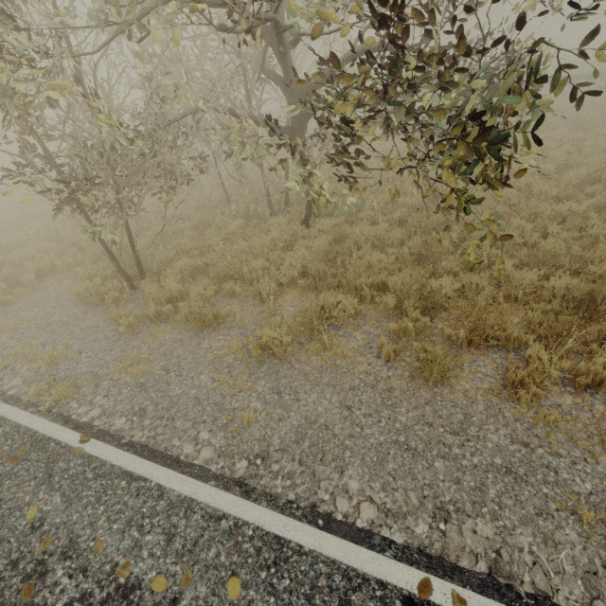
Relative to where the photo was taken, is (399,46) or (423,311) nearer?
(399,46)

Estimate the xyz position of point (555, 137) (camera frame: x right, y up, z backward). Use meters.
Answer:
(9.52, 6.23, -11.43)

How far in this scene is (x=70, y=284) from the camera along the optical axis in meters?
7.80

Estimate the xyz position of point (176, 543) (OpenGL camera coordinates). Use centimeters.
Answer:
(-122, -232, -293)

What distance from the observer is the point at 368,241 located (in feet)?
22.6

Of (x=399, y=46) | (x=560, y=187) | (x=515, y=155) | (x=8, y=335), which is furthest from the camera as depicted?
(x=515, y=155)

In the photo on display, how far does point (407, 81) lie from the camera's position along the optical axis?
2.87 meters

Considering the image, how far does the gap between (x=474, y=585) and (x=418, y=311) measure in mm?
3335

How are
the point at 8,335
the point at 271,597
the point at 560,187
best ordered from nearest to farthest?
the point at 271,597 → the point at 8,335 → the point at 560,187

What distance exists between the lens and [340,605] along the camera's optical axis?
8.05 ft

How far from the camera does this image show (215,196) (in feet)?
34.4

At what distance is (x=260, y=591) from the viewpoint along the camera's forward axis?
8.45 feet

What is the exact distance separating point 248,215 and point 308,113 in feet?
11.2

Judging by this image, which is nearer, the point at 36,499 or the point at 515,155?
the point at 36,499

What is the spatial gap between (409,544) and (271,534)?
1294 millimetres

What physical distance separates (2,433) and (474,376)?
21.6 ft

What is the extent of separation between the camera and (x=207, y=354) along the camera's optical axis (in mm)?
5152

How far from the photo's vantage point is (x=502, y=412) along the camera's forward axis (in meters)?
3.72

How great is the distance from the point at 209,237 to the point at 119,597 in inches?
291

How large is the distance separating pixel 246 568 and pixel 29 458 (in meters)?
3.19

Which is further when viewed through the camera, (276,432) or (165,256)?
(165,256)

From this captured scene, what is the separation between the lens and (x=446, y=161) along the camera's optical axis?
105 inches

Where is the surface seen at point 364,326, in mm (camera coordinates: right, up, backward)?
(1053, -400, -5227)
